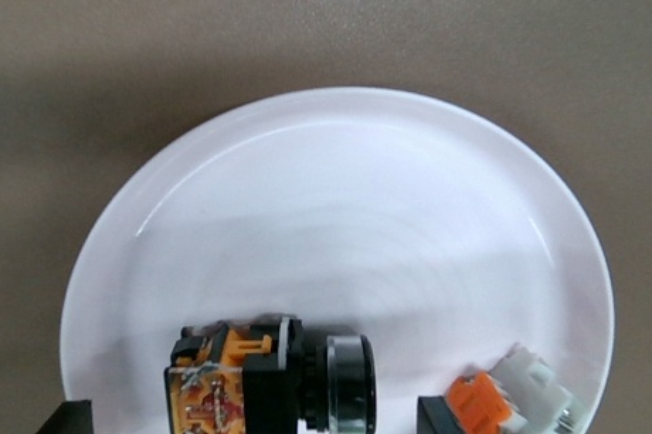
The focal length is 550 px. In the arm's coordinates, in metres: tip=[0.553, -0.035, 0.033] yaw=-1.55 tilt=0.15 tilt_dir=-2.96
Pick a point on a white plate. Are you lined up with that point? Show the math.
White plate: at (383, 213)
Spot straight below the gripper: (255, 393)
Error right in the image ≈ 0.043 m
Error up in the image ≈ 0.049 m
Image right, in the arm's axes = (cos(yaw), sin(yaw)) = (cos(-1.55), sin(-1.55)) = (0.021, -1.000)
Image up, in the arm's axes = (-sin(yaw), cos(yaw)) = (1.000, 0.021)
Move = error right * image right + error up * image up = 0.043 * (0.021, -1.000) + 0.049 * (1.000, 0.021) = (0.050, -0.042) m
New position = tip + move = (0.553, -0.035) + (0.050, -0.042) = (0.603, -0.077) m
Distance to move = sqrt(0.050^2 + (-0.042)^2) = 0.065 m
Lined up (within 0.02 m)? 0.065 >= 0.02, so no
